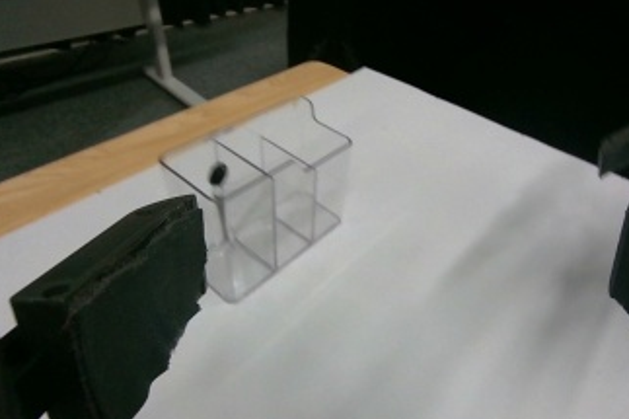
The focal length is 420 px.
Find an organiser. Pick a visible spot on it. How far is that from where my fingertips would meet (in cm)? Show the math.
Where the fingertips would meet: at (404, 227), depth ≈ 11.4 cm
Organiser: at (277, 188), depth ≈ 27.7 cm
Ahead = object depth - fingertip depth = 27.7 - 11.4 = 16.3 cm
Right of the fingertips ≈ -6.9 cm
Down from the fingertips ≈ -1.5 cm
Distance = sqrt(ahead^2 + right^2 + down^2) = sqrt(16.3^2 + (-6.9)^2 + (-1.5)^2) = 17.8 cm
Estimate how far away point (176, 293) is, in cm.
7.7
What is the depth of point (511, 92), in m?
1.016
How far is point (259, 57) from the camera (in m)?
2.085
